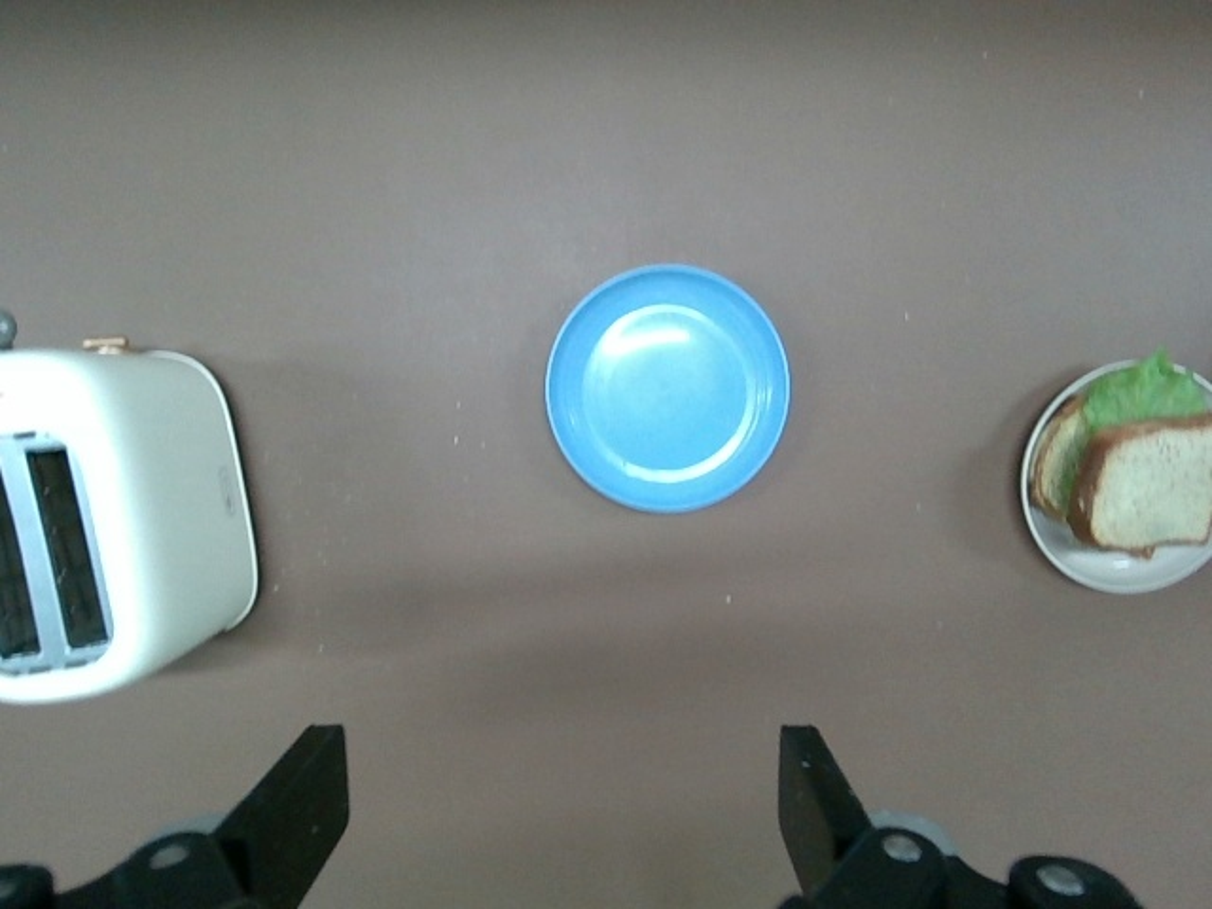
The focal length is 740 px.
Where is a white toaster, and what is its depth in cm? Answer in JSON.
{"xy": [127, 550], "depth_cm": 45.2}
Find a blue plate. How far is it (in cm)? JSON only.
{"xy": [667, 370], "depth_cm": 60.6}
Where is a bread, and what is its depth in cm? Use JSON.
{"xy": [1142, 491], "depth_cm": 57.6}
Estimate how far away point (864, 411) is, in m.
0.62
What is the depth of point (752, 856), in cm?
65.9
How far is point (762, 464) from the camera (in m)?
0.60
